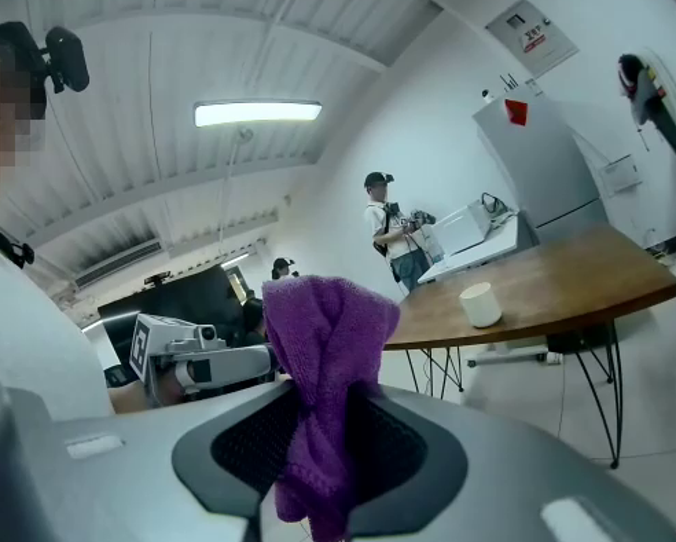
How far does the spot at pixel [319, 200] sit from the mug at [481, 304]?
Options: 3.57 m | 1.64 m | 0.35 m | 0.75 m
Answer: 3.57 m
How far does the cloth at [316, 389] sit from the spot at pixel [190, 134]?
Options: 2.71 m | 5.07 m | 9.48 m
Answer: 2.71 m
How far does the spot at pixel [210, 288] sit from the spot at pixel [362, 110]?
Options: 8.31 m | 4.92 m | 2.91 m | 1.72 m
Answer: 2.91 m
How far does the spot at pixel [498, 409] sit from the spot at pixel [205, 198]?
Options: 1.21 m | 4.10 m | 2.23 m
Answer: 4.10 m
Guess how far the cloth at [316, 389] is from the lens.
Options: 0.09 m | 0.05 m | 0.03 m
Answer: 0.09 m
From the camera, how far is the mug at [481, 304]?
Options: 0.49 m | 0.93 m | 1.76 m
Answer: 0.49 m
